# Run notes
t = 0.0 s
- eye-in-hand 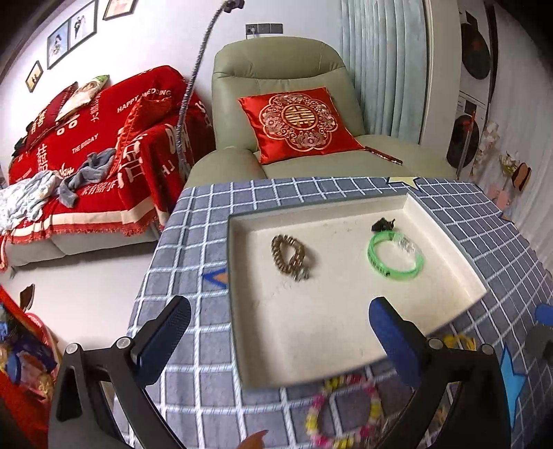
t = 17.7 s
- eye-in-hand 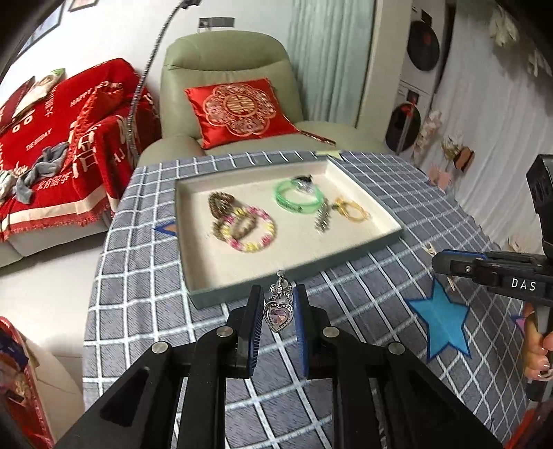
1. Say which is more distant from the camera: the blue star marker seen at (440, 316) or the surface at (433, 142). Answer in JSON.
{"value": "surface at (433, 142)"}
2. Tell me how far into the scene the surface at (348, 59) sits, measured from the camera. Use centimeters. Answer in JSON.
{"value_cm": 75.5}
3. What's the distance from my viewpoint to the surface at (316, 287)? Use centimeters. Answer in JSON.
{"value_cm": 23.1}
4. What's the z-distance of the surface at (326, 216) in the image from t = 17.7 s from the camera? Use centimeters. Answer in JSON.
{"value_cm": 31.4}
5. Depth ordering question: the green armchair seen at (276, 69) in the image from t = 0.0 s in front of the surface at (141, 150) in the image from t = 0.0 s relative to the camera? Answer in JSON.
{"value": false}
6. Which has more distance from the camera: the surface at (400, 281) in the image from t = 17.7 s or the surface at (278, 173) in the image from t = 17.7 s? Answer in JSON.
{"value": "surface at (278, 173) in the image from t = 17.7 s"}
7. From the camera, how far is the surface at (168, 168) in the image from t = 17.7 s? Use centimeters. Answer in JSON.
{"value_cm": 39.6}
